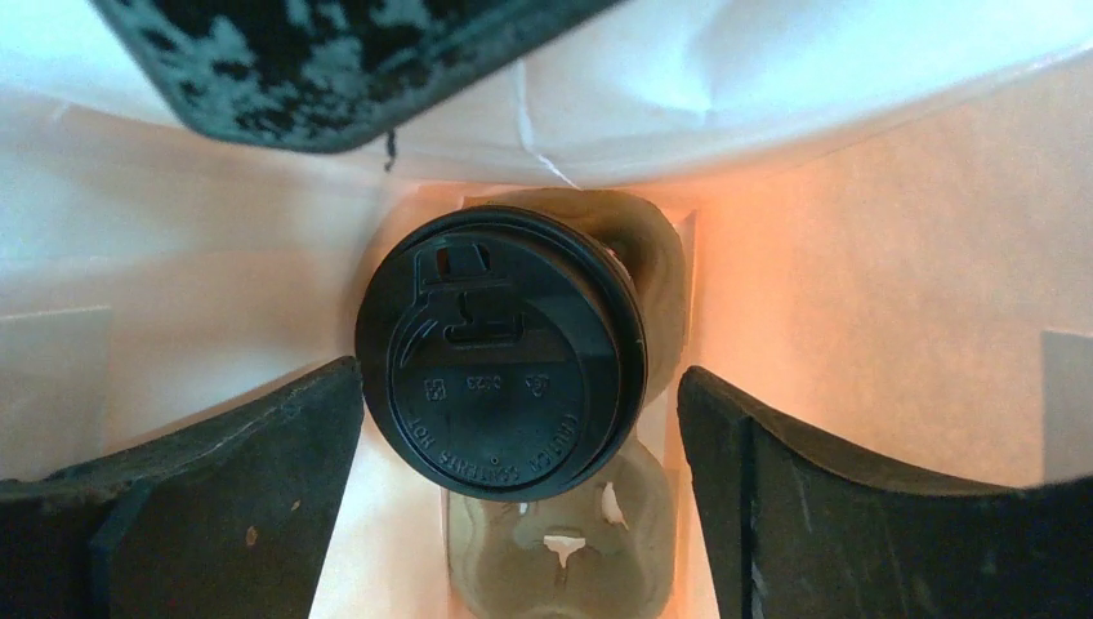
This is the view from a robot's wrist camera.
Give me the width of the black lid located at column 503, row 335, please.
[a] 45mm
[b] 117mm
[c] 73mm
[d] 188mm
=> c
